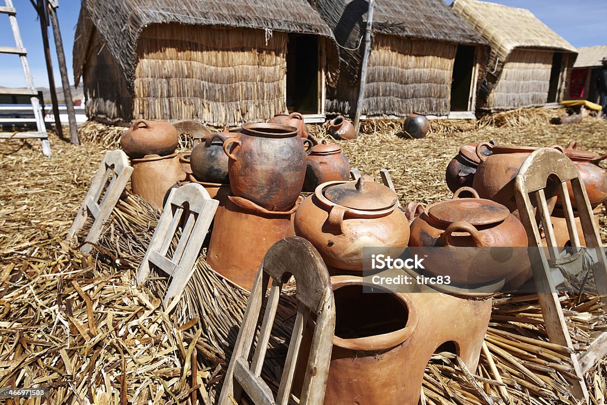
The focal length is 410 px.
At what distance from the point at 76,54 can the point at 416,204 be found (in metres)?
10.7

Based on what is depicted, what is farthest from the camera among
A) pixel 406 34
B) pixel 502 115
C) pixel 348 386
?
pixel 502 115

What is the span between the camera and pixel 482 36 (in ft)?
41.1

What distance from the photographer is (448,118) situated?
39.9 feet

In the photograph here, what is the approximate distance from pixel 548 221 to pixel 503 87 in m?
12.6

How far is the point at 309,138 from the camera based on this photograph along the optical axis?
13.1 ft

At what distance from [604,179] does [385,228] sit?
6.18ft

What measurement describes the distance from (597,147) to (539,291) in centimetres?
851

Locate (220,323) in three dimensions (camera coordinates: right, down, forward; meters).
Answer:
(-0.51, 0.74, 2.54)

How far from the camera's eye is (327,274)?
149 cm

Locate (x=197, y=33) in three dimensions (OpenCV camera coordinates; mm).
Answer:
(-1995, -3185, 7801)

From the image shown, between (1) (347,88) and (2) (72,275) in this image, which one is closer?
(2) (72,275)

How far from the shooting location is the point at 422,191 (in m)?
5.44

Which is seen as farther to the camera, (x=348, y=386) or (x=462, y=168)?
(x=462, y=168)

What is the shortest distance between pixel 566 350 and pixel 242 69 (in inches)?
305

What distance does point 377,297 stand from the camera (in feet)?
7.62

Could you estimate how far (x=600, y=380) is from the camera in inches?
86.5

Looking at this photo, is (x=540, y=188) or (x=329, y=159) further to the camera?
(x=329, y=159)

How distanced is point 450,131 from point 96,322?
10.7 meters

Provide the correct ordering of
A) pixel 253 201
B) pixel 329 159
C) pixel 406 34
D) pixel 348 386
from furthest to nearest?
pixel 406 34 > pixel 329 159 > pixel 253 201 > pixel 348 386

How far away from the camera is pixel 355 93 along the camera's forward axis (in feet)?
34.4

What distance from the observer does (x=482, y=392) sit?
1966mm

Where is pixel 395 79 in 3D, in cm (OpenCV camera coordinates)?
(243, -325, 1091)
